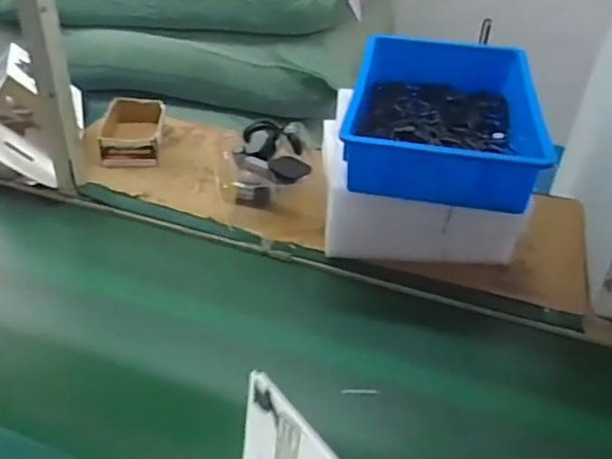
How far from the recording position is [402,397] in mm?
850

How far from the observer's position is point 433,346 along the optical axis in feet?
2.724

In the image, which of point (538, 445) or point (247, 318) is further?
point (247, 318)

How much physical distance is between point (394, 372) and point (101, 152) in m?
0.656

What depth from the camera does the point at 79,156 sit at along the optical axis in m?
1.009

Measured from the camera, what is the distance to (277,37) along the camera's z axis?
74.75 inches

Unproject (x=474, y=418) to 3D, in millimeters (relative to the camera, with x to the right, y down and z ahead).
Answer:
(227, 255, 808)

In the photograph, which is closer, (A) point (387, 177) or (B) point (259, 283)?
(A) point (387, 177)

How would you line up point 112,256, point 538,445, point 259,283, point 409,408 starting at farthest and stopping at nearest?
point 112,256 → point 259,283 → point 409,408 → point 538,445

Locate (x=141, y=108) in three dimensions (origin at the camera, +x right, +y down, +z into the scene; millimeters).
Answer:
(-333, -245, 1210)

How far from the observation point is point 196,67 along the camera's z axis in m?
1.832

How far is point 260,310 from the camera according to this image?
3.059 feet

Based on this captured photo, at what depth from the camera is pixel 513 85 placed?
1029mm

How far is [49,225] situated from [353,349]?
1.989ft

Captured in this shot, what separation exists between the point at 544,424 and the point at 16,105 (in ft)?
3.594

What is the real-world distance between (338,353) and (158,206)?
391 mm

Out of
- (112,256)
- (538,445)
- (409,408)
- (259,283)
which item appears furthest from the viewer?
(112,256)

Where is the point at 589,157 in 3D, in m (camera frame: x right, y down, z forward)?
(0.558, -0.142, 1.180)

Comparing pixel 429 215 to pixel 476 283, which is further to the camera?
pixel 476 283

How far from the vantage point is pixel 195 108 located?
1.937 meters

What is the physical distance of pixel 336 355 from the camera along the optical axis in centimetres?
89.5

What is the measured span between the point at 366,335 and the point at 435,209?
20.8 centimetres

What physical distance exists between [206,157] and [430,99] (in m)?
0.440
